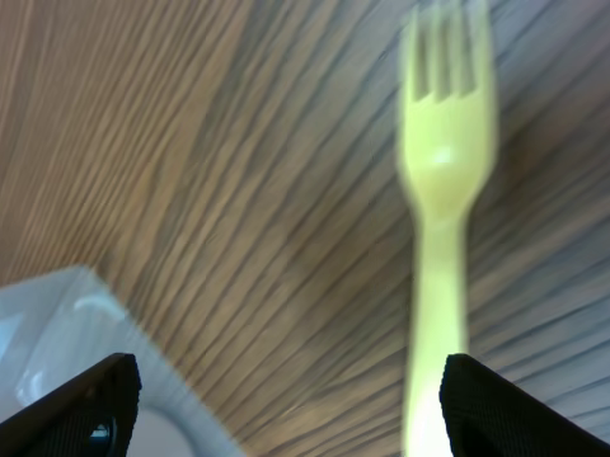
Comparing the spot at pixel (248,26) with the spot at pixel (78,290), the object at greater depth is the spot at pixel (78,290).
In this photo, of the spot at pixel (547,277) and the spot at pixel (281,111), the one closer to the camera is the spot at pixel (547,277).
From where the picture was taken, the spot at pixel (566,258) is about 121 mm away.
